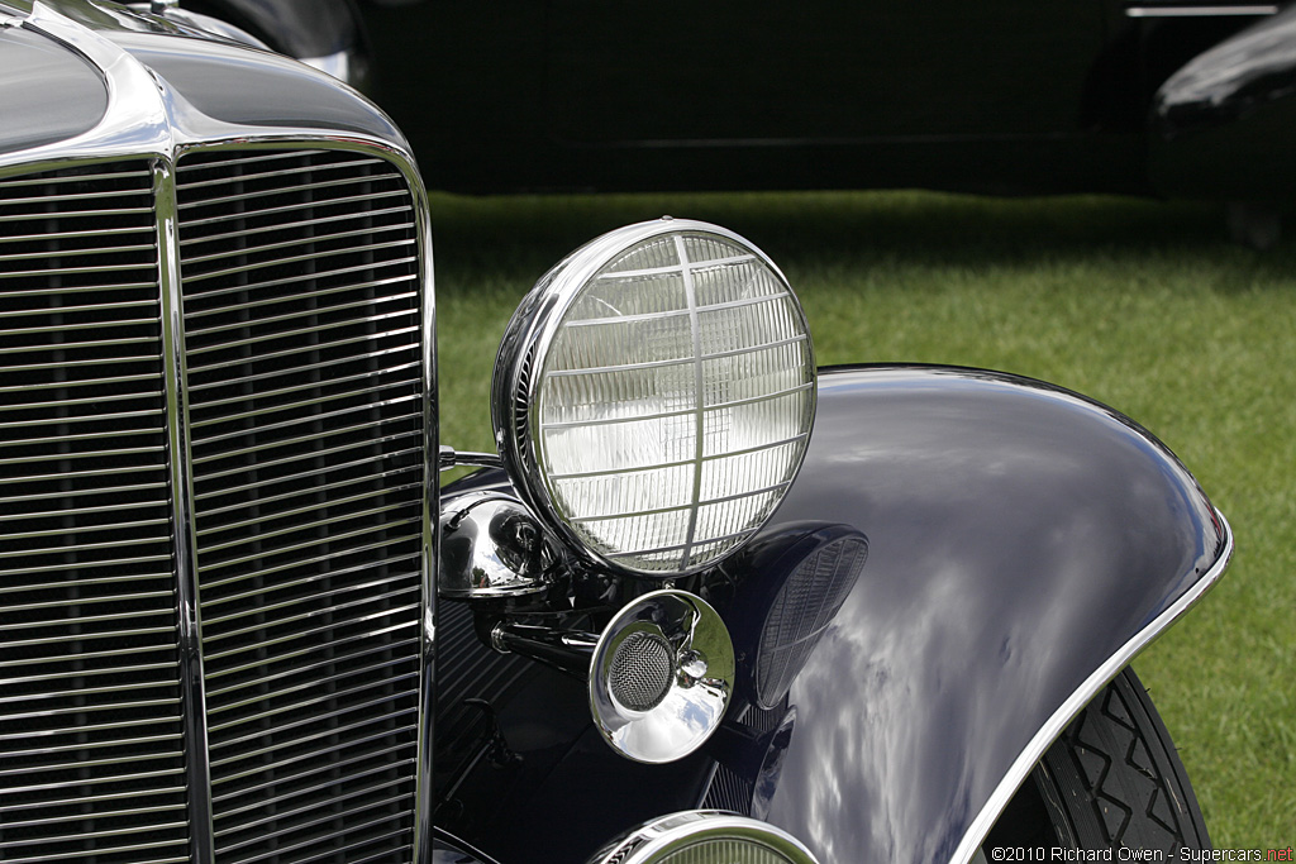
- Verify: point 1176,524 has smaller depth from the camera than point 418,717.
A. No
B. Yes
- A.
- Kindly provide the distance between the headlight lens at 657,394 and point 418,717.
A. 0.30 m
B. 0.11 m
C. 0.18 m
D. 0.07 m
- A.
- What depth would a depth sensor at the camera report for the headlight lens at 657,394?
A. 1.45 m
B. 0.32 m
C. 0.15 m
D. 0.68 m
- A.
- the camera and point 747,619 more than 0.77 m apart?
A. No
B. Yes
- B.
- What distance separates point 747,619 from point 1176,524?
A. 0.06 m
B. 0.40 m
C. 0.22 m
D. 0.12 m
- B.
- Given 2 m, is point 1099,628 nearer the camera than that?
A. Yes
B. No
- A.
